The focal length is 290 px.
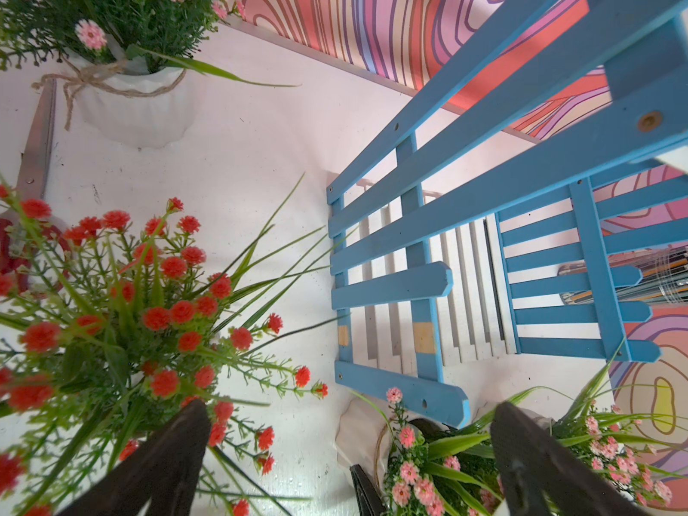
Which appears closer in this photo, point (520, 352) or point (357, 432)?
point (357, 432)

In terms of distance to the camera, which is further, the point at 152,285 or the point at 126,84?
the point at 126,84

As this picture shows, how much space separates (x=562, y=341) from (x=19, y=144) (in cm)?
59.1

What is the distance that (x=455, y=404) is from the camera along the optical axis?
0.165m

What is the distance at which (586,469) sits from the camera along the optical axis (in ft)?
0.211

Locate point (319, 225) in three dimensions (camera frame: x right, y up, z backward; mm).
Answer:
(-28, 36, -337)

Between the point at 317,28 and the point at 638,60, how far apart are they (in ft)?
1.253

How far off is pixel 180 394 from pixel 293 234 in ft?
0.692

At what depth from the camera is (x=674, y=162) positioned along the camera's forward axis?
10.8cm

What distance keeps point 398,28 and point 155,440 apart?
481 mm

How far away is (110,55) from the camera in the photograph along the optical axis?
0.612ft

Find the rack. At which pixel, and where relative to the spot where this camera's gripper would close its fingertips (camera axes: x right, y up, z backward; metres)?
(391, 285), offset (0.036, 0.029, -0.126)

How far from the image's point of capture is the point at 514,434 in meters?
0.081

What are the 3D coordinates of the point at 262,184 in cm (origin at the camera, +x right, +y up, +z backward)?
(-8.9, 7.6, -31.5)

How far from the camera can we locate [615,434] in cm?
27.7

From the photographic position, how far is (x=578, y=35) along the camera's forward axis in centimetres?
11.5

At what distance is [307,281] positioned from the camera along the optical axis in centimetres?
31.8

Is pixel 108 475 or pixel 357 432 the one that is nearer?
pixel 108 475
